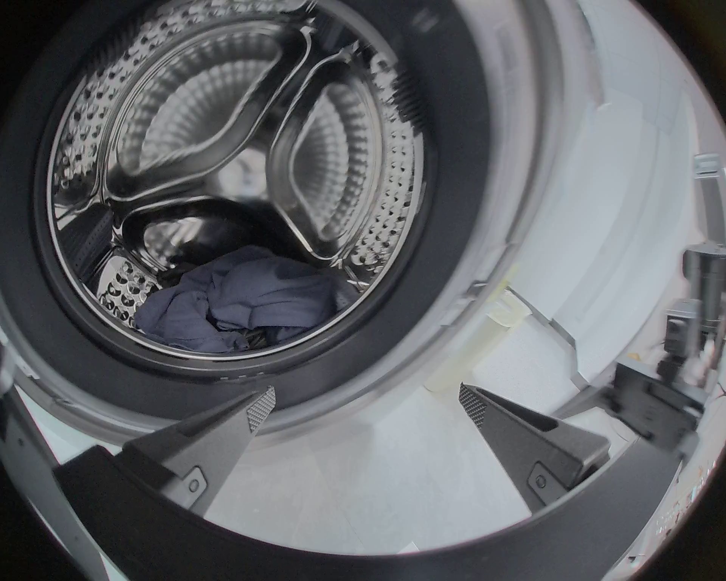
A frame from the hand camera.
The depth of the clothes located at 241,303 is 20.4 cm.
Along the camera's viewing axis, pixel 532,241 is 15.1 cm out.
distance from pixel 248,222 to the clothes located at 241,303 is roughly 15.8 cm
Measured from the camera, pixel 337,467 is 34.6 cm away.
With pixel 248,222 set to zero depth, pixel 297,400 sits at -11.9 cm.
